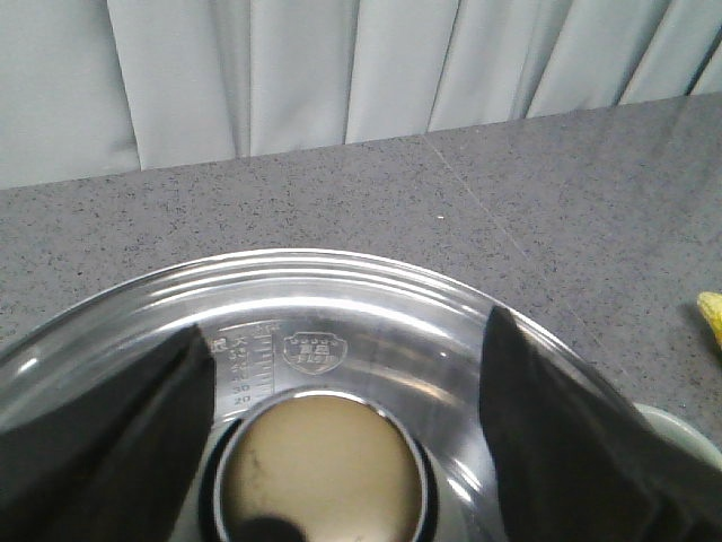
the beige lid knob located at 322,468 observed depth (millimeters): 108
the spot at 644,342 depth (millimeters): 397
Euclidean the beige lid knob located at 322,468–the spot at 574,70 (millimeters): 596
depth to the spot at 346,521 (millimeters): 102
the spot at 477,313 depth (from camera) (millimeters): 217
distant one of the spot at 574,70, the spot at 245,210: spot at 574,70
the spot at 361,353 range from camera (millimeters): 229
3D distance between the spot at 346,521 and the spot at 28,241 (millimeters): 386
